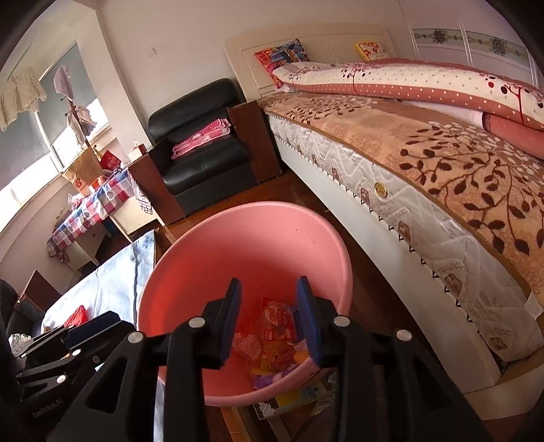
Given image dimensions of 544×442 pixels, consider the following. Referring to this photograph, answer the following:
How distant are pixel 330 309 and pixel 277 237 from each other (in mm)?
184

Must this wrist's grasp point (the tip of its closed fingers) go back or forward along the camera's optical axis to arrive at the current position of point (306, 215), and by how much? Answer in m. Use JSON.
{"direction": "forward", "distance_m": 0.088}

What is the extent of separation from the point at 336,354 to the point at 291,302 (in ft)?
1.004

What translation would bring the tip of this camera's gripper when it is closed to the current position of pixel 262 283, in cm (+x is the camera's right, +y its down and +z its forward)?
(-1.4, 4.8, 20.1)

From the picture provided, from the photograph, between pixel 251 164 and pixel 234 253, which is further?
pixel 251 164

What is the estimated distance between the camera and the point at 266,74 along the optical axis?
4.491 ft

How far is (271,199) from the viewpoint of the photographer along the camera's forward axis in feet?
4.024

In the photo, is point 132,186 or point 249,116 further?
point 132,186

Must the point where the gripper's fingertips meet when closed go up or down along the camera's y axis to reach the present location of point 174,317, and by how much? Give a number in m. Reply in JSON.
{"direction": "down", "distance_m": 0.073}

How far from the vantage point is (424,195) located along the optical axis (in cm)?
27.7

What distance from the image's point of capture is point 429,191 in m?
0.249

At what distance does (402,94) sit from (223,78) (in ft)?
5.246

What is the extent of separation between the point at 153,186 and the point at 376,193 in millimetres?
1272

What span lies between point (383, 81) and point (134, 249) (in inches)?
31.26

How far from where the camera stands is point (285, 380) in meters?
0.106

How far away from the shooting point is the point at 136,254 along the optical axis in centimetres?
32.3

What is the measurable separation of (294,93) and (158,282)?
51.39 inches

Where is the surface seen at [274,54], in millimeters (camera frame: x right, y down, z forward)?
(29, -1408, 1224)

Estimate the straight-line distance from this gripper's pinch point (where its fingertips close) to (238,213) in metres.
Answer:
0.154

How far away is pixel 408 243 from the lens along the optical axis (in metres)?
0.379

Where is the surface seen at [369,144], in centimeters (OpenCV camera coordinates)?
(20.8, -18.3, 37.8)

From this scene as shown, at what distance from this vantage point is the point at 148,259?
30.5 cm

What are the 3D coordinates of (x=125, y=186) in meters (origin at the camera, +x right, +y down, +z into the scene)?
(-1.001, -0.311, 1.169)

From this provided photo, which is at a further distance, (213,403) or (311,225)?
(311,225)

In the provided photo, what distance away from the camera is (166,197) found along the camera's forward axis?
126.1cm

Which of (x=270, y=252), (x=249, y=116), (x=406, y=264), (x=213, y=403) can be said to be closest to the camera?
(x=213, y=403)

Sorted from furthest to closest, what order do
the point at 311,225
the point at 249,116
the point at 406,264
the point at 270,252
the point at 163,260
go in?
the point at 249,116 → the point at 406,264 → the point at 270,252 → the point at 163,260 → the point at 311,225
